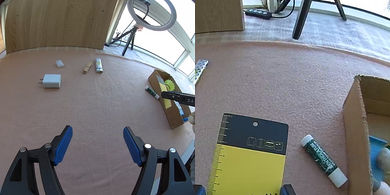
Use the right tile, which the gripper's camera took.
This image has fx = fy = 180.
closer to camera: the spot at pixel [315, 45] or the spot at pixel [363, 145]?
The spot at pixel [363, 145]
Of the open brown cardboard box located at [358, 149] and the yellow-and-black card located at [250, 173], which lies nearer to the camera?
The yellow-and-black card
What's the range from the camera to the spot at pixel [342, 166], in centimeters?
20.9 cm
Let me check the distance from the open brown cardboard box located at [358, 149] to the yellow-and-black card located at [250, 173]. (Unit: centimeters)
11.9 cm
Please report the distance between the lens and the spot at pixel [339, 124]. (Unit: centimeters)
24.6 cm
